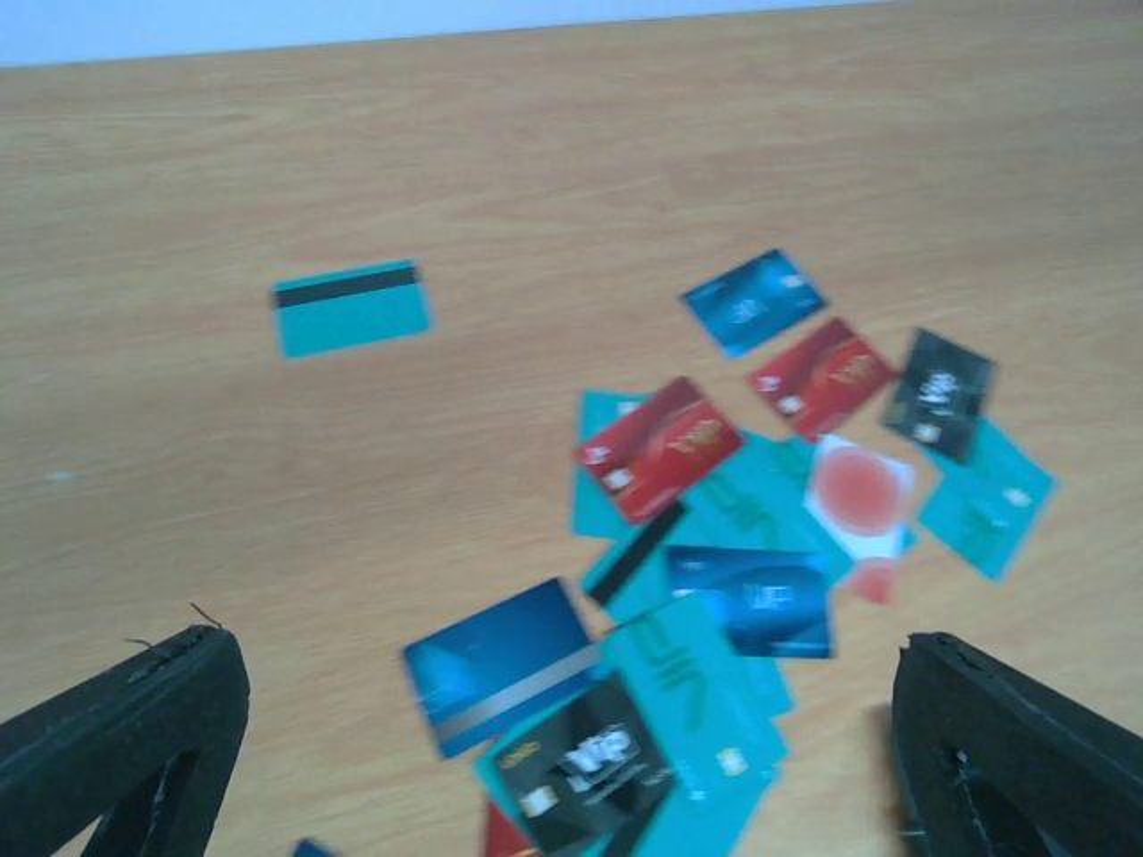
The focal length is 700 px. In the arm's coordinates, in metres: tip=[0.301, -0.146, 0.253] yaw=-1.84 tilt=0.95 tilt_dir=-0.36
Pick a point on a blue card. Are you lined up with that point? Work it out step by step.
Blue card: pixel (522, 656)
Where the gripper would land if lowered straight down: (504, 754)
Offset right in the picture ≈ 0.006 m
Offset up in the picture ≈ 0.042 m
Picture right, in the arm's axes = (cos(yaw), sin(yaw)) = (cos(-1.84), sin(-1.84)) = (-0.266, -0.964)
Picture up, in the arm's axes = (-sin(yaw), cos(yaw)) = (0.964, -0.266)
Move = offset right · picture right + offset up · picture up = 0.006 · (-0.266, -0.964) + 0.042 · (0.964, -0.266) = (0.039, -0.017) m
New position = tip + move = (0.301, -0.146) + (0.039, -0.017) = (0.340, -0.163) m
Length of the move = √(0.039² + (-0.017)²) = 0.043 m
Lined up (within 0.02 m)? 0.043 ≥ 0.02, so no
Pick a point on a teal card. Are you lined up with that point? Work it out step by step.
Teal card: pixel (990, 499)
Where the gripper would land if lowered straight down: (504, 754)
Offset right in the picture ≈ 0.269 m
Offset up in the picture ≈ 0.135 m
Picture right, in the arm's axes = (cos(yaw), sin(yaw)) = (cos(-1.84), sin(-1.84)) = (-0.266, -0.964)
Picture up, in the arm's axes = (-sin(yaw), cos(yaw)) = (0.964, -0.266)
Move = offset right · picture right + offset up · picture up = 0.269 · (-0.266, -0.964) + 0.135 · (0.964, -0.266) = (0.059, -0.295) m
New position = tip + move = (0.301, -0.146) + (0.059, -0.295) = (0.360, -0.441) m
Length of the move = √(0.059² + (-0.295)²) = 0.301 m
Lined up (within 0.02 m)? 0.301 ≥ 0.02, so no
